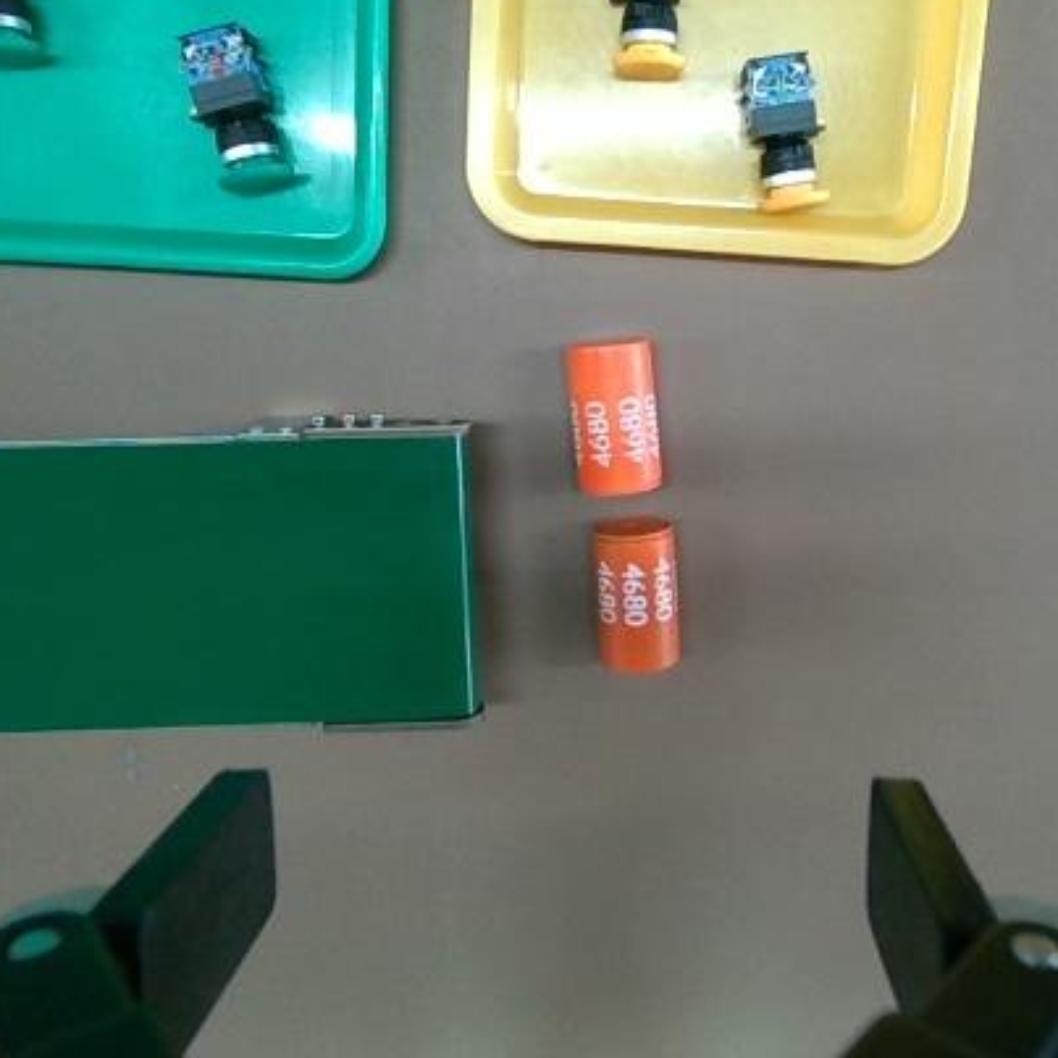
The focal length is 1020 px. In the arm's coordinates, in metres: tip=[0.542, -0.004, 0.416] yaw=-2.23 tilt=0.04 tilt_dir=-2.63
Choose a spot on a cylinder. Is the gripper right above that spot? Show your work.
Cylinder: at (636, 599)
Spot straight below the gripper: (591, 448)
Error right in the image ~ 0.022 m
Error up in the image ~ -0.083 m
Image right, in the arm's axes = (cos(yaw), sin(yaw)) = (cos(-2.23), sin(-2.23)) = (-0.612, -0.790)
Image up, in the arm's axes = (-sin(yaw), cos(yaw)) = (0.790, -0.612)
Move = error right * image right + error up * image up = 0.022 * (-0.612, -0.790) + (-0.083) * (0.790, -0.612) = (-0.079, 0.033) m
New position = tip + move = (0.542, -0.004) + (-0.079, 0.033) = (0.463, 0.029) m
Distance to move = sqrt((-0.079)**2 + 0.033**2) = 0.086 m
Lined up (within 0.02 m)? 0.086 >= 0.02, so no
